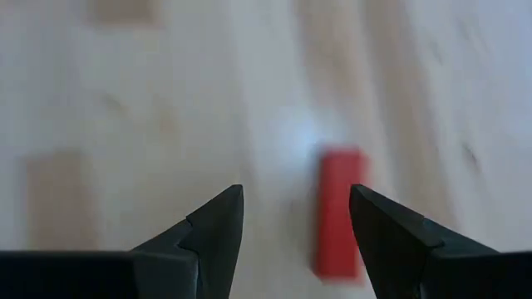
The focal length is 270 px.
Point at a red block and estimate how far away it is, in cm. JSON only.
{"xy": [340, 211], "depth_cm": 15.0}
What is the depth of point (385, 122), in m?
0.175
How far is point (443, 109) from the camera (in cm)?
17.9
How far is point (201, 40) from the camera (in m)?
0.174
